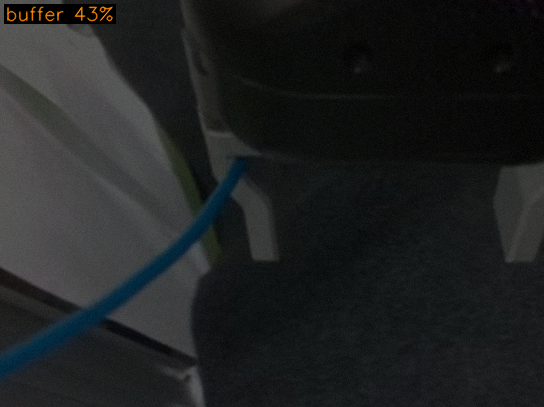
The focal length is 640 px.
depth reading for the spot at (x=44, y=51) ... 63 centimeters
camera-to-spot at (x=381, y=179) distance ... 53 centimeters
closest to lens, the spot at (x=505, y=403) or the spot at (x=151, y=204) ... The spot at (x=505, y=403)
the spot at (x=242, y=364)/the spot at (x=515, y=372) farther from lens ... The spot at (x=242, y=364)
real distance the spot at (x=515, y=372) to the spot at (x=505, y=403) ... 2 centimeters
